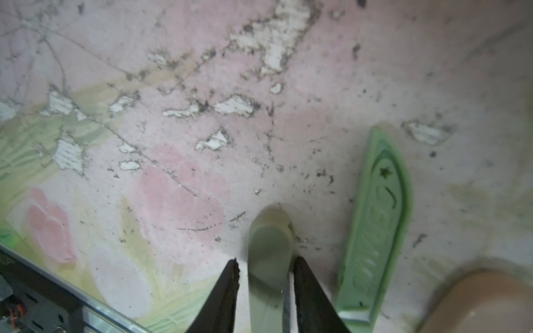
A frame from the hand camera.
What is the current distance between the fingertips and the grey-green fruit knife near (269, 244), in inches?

Roughly 0.8 inches.

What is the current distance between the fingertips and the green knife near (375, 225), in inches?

Roughly 2.2 inches.

